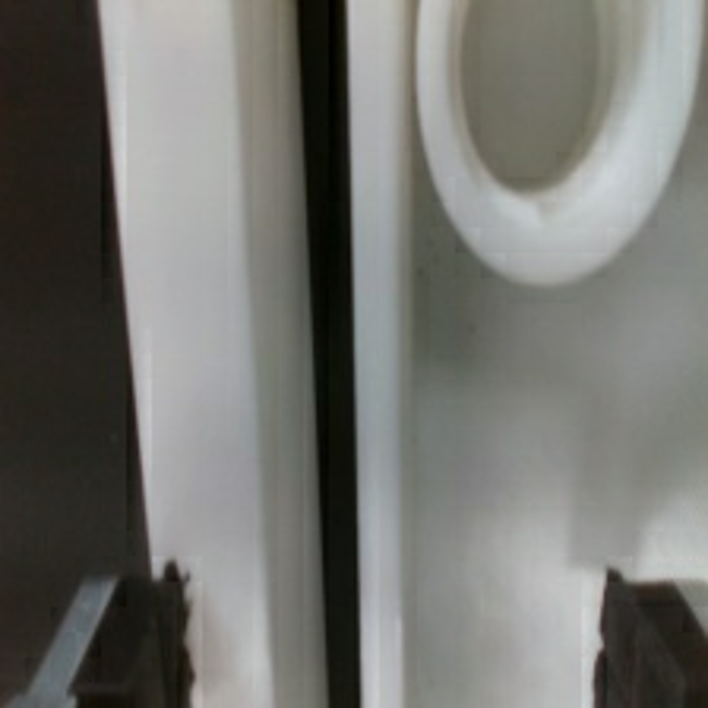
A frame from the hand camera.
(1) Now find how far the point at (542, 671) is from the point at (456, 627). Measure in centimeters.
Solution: About 1.7 cm.
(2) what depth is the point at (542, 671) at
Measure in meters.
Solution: About 0.101 m.
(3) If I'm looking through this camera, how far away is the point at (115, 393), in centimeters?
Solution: About 11.5 cm.
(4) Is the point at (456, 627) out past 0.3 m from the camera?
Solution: No.
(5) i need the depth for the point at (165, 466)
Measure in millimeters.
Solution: About 82 mm.
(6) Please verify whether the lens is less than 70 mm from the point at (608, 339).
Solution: No.
